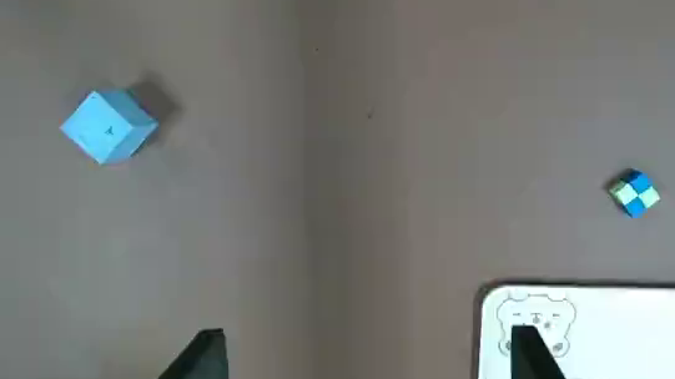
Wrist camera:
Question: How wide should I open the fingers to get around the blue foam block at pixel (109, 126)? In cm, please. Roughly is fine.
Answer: 8cm

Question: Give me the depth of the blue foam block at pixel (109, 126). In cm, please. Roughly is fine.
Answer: 54cm

